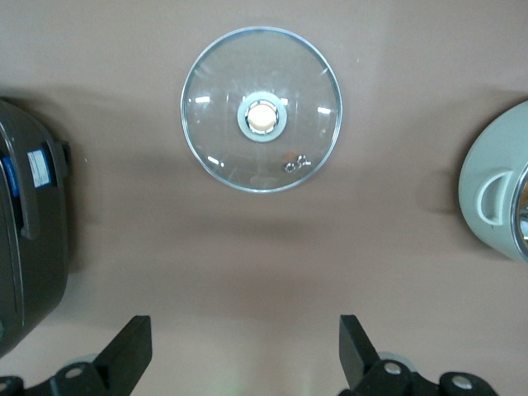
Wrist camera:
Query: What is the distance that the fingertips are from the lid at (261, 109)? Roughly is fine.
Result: about 13 inches
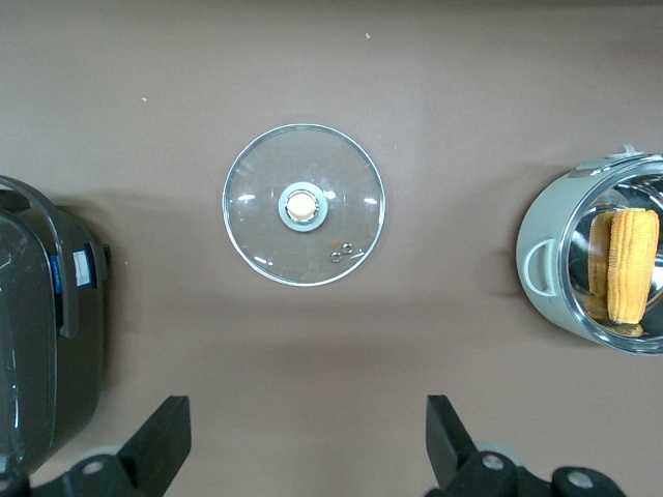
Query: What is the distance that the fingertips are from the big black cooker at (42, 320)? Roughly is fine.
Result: about 17 inches
